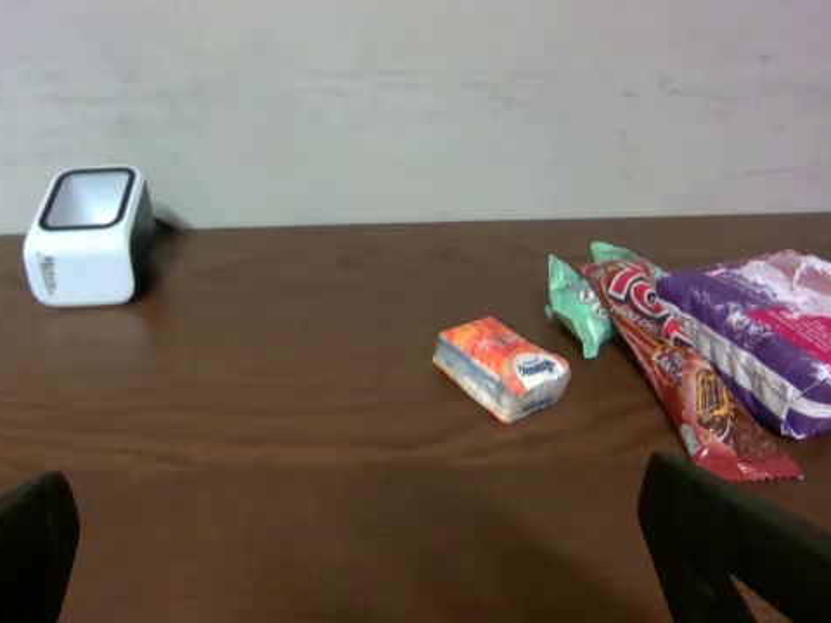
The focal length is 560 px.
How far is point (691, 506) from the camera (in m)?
0.08
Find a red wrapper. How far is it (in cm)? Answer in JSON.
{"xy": [733, 449], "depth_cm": 30.8}
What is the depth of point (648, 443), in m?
0.33
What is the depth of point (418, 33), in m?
0.52
